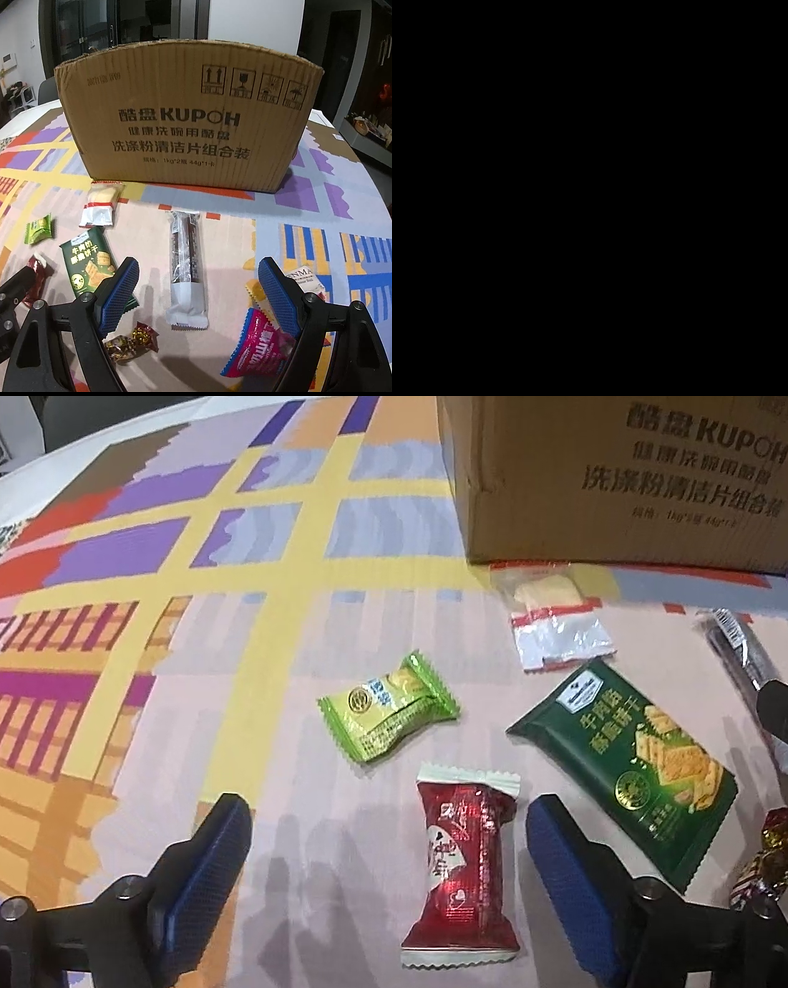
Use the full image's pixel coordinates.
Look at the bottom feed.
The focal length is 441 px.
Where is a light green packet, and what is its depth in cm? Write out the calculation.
Pixel: (389, 714)
Edges: (333, 737), (443, 682)
Span in pixels = √((443 - 333)² + (737 - 682)²) = 123 px
Real span ≈ 4.7 cm
Distance from the camera = focal length × real span / span in pixels = 441 × 4.7 / 123 = 16.9 cm
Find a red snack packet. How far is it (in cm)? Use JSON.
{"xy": [464, 878], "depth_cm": 11.6}
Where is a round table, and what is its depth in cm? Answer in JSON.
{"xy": [106, 599], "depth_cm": 24.1}
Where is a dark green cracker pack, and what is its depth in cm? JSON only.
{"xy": [629, 770], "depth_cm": 13.6}
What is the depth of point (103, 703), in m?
0.190
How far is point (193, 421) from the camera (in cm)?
45.4
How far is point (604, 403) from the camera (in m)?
0.135
